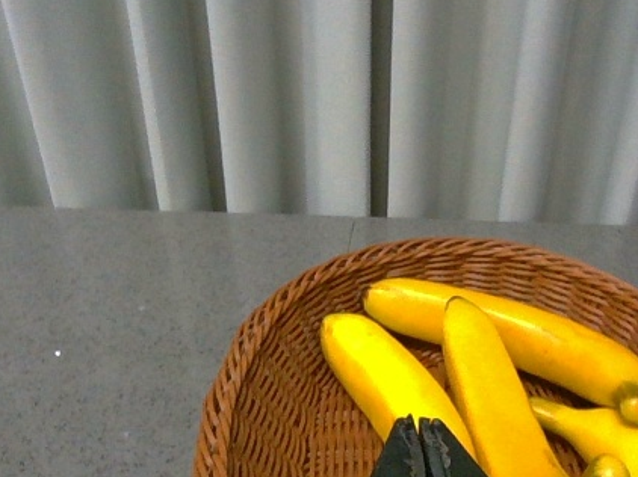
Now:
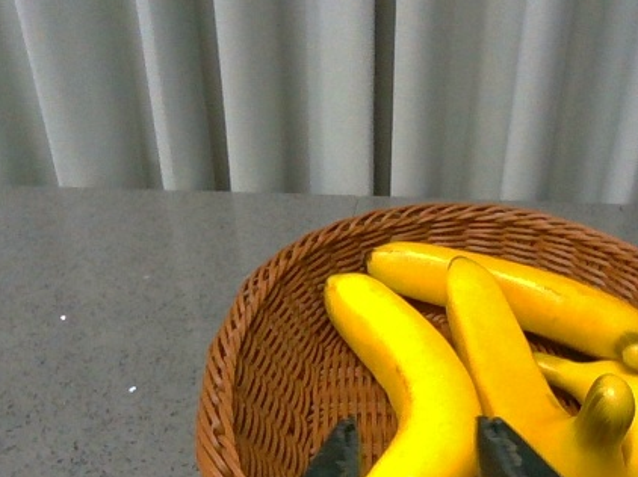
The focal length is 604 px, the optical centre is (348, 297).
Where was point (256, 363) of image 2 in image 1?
[251, 415]
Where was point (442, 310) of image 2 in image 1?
[438, 348]
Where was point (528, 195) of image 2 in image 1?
[526, 215]
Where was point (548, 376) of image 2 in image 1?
[545, 425]
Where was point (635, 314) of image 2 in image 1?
[633, 361]
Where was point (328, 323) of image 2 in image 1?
[325, 364]
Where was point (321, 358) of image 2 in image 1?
[317, 400]
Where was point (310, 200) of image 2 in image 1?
[307, 221]
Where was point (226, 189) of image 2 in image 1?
[221, 209]
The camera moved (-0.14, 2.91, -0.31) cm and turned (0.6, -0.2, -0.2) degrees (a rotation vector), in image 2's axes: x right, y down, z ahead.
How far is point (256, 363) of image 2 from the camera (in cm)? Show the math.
Match in image 1: (251, 415)
Lens distortion: small
Corrected for the turn = (251, 415) rotated by (-0.6, 0.2, 0.2) degrees = (253, 421)
Shift in y = 421 − 363 = 58 px
Pixels from centre = 421 − 297 = 124 px
Depth = (focal length × move down − pixels from centre × move ahead) ÷ shift = (604 × 2.91 − 124 × (-0.31)) ÷ 58 = (1757.64 − (-38.44)) ÷ 58 = 1796.08 ÷ 58 = 31.0 cm
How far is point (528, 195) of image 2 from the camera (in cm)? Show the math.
Match in image 1: (526, 215)
Lens distortion: small
Corrected for the turn = (526, 215) rotated by (-0.6, 0.2, 0.2) degrees = (528, 222)
Shift in y = 222 − 195 = 27 px
Pixels from centre = 222 − 297 = -75 px
Depth = (focal length × move down − pixels from centre × move ahead) ÷ shift = (604 × 2.91 − (-75) × (-0.31)) ÷ 27 = (1757.64 − 23.25) ÷ 27 = 1734.39 ÷ 27 = 64.2 cm
